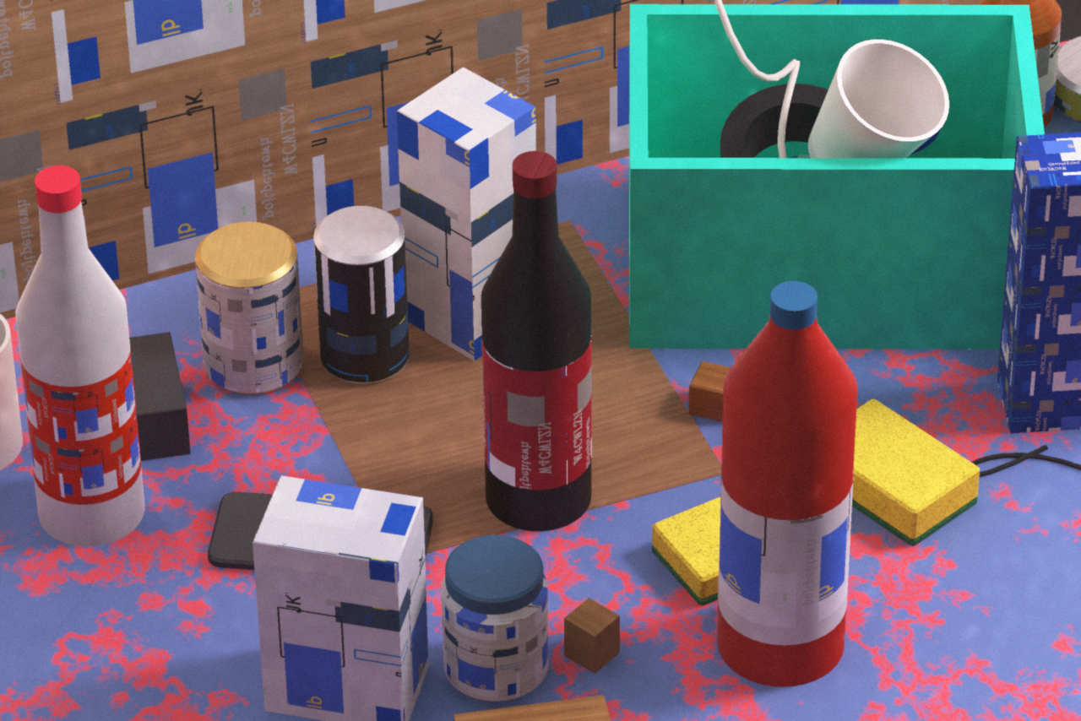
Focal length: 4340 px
| the surface at [301, 232] vs the box seen at [159, 398] nearer camera | The box seen at [159, 398]. |
| the surface at [704, 588] distance to camera | 301cm. |
| spatial distance the bottle seen at [786, 498] to the surface at [91, 501] | 52cm. |
| the bottle seen at [786, 498] distance from viewpoint | 285cm. |
| distance camera to the jar seen at [495, 618] | 290cm. |
